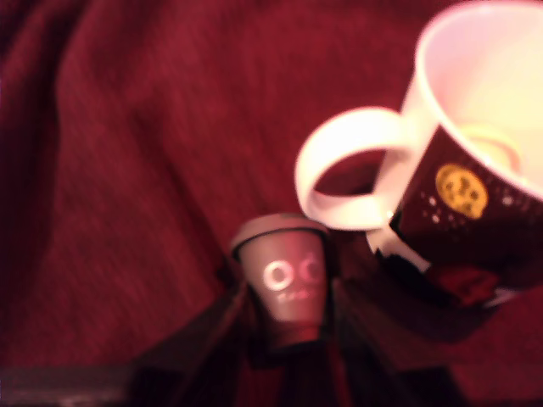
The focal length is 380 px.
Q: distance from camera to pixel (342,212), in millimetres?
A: approximately 141 mm
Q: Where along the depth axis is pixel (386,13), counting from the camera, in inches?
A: approximately 9.8 in
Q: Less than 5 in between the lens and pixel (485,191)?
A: yes
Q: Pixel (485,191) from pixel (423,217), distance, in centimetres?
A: approximately 2.6 cm
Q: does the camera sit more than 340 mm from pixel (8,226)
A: no
